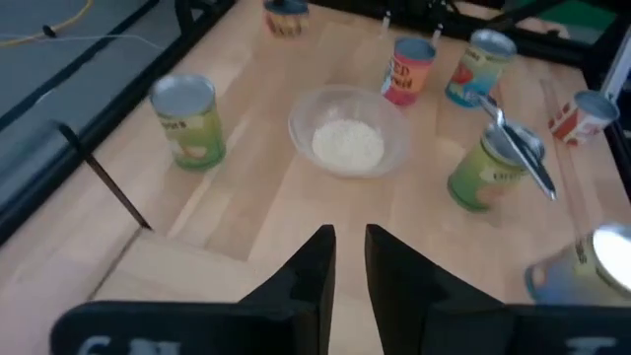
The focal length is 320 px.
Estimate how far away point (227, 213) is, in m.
0.375
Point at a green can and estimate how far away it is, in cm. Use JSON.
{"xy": [489, 172], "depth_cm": 35.6}
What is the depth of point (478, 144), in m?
0.362
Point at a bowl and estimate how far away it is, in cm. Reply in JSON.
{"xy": [336, 103], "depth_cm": 46.0}
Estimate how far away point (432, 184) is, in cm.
43.0
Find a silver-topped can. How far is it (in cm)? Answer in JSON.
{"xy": [582, 276], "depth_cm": 28.9}
